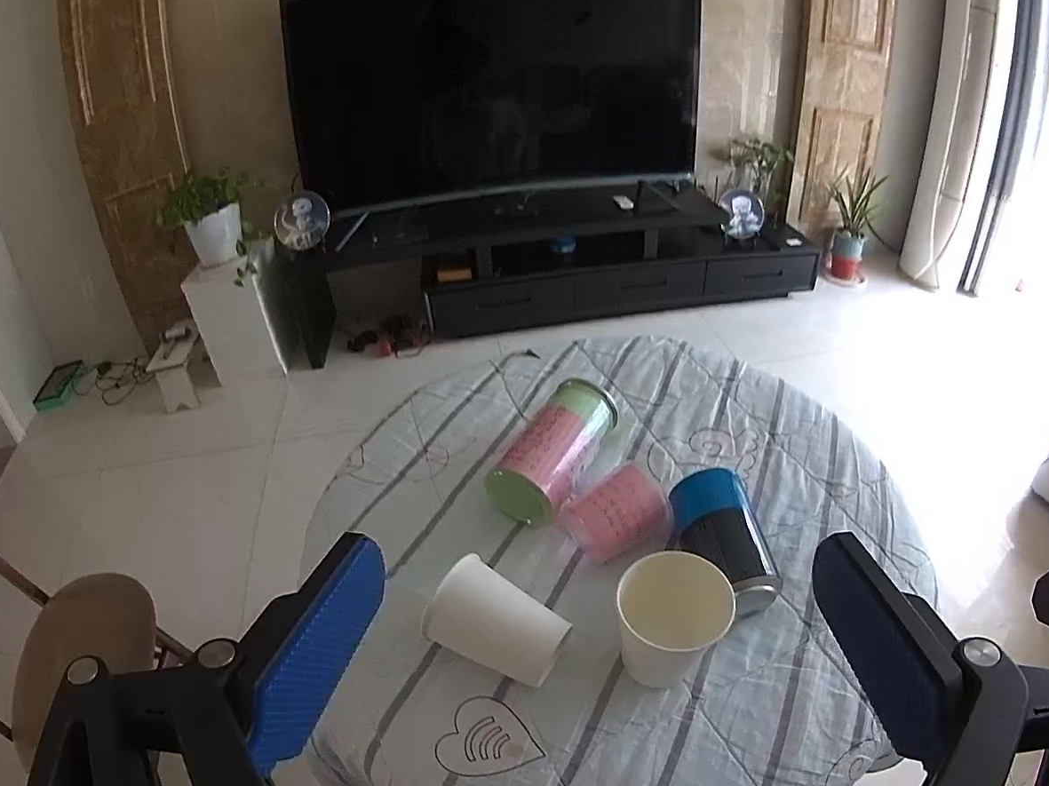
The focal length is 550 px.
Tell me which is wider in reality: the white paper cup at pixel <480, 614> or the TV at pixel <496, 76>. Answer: TV
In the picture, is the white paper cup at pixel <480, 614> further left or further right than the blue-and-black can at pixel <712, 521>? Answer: left
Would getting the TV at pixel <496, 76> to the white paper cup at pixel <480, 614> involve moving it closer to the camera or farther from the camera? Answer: closer
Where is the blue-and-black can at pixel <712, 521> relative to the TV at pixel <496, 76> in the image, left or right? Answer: right
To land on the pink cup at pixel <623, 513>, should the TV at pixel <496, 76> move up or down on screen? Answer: down
